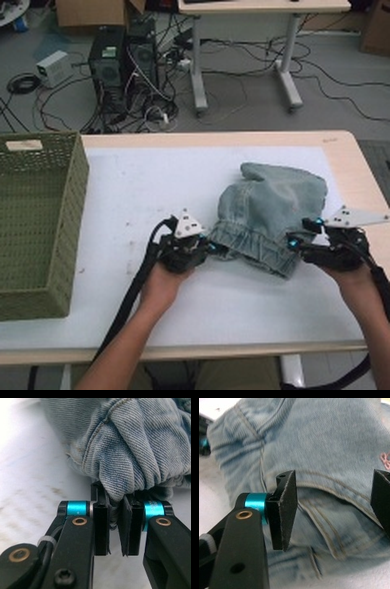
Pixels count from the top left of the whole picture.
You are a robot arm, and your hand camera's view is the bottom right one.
Of the spot at pixel x=232, y=520 and the spot at pixel x=343, y=442, is the latter farther from the camera? Answer yes or no.
yes
What is the distance between the camera and the spot at pixel x=220, y=450? Use metres. Just the number.
0.194
Could you check if the spot at pixel x=219, y=495 is closer to the camera than 0.5 metres? Answer yes or no.
yes
